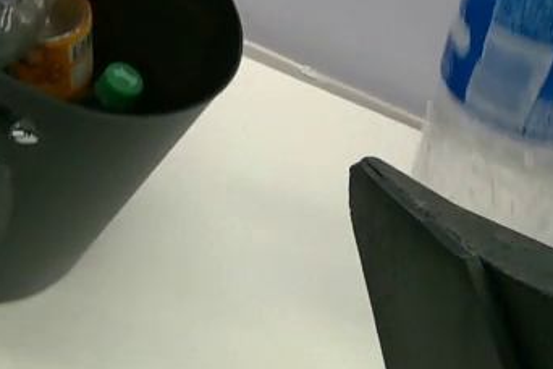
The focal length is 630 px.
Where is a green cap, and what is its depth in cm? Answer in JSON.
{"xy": [120, 86], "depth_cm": 43.4}
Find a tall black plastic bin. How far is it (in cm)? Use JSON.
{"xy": [80, 159], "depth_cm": 32.4}
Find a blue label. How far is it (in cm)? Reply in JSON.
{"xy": [532, 72], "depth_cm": 19.4}
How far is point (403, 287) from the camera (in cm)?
11.1
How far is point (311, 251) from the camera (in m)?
0.646
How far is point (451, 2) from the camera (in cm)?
78.2
